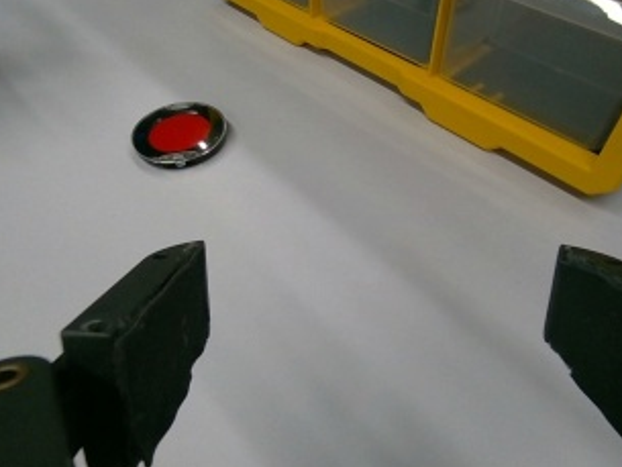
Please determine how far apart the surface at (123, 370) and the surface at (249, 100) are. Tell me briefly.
The estimated distance from the surface at (249, 100) to the surface at (123, 370) is 293 millimetres.

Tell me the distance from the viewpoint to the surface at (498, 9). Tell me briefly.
Relative to the camera, the surface at (498, 9) sits at a depth of 244 millimetres.

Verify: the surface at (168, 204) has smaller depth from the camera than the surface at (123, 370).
no

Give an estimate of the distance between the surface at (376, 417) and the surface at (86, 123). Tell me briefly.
The surface at (86, 123) lies at a distance from the surface at (376, 417) of about 285 millimetres.

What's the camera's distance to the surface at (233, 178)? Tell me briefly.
Measured from the camera, the surface at (233, 178) is 282 millimetres away.

